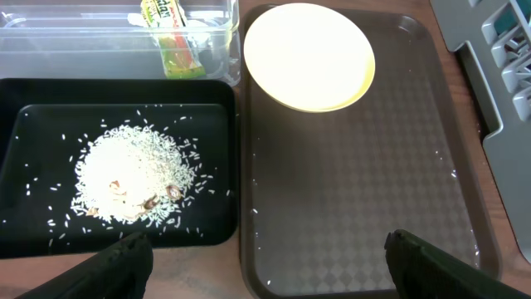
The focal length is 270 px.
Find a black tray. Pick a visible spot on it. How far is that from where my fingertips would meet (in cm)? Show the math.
Where the fingertips would meet: at (265, 245), depth ~ 9.5 cm
Black tray: at (65, 105), depth ~ 32.9 cm
Forward = object depth - fingertip depth = 32.9 - 9.5 = 23.4 cm
Right of the fingertips ~ -24.9 cm
Down from the fingertips ~ -8.9 cm
Total distance = sqrt(forward**2 + right**2 + down**2) = sqrt(23.4**2 + (-24.9)**2 + (-8.9)**2) = 35.3 cm
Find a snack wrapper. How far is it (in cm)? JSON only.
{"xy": [163, 12], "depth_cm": 31.9}
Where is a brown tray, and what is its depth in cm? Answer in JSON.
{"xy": [358, 171], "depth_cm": 34.3}
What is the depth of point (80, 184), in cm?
29.7
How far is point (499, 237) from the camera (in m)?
0.333
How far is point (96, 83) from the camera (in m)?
0.306
